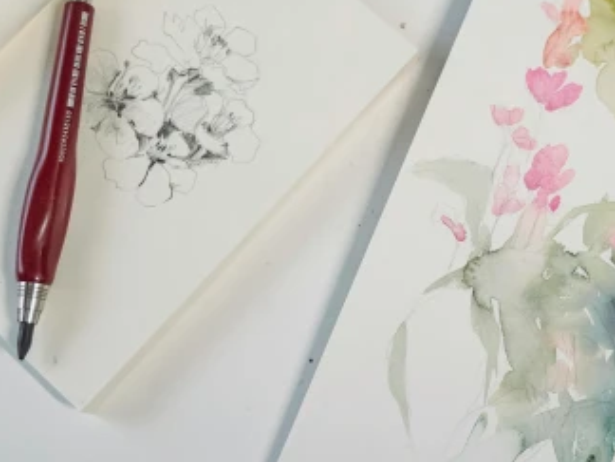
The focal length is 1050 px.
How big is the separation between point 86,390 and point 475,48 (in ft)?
0.78

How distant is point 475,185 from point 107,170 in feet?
0.56

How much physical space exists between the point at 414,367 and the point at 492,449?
5cm

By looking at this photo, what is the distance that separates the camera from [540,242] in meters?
0.48

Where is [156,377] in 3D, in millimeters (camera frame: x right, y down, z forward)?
(-68, 67, 502)

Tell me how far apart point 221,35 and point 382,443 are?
0.21 m

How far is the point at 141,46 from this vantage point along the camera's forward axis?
51 centimetres

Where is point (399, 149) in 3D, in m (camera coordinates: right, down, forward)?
(0.04, -0.04, 0.51)

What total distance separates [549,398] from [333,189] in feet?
0.47

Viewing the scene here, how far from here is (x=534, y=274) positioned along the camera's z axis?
48cm

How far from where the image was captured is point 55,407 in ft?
1.66

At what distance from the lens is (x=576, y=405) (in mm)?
465

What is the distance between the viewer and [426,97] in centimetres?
51

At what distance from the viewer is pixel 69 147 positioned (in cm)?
49

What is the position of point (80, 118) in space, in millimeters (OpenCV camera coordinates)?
(-105, -53, 504)

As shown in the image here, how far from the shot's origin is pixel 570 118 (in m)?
0.49

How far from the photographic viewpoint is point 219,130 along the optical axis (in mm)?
501

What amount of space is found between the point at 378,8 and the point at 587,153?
0.42 ft
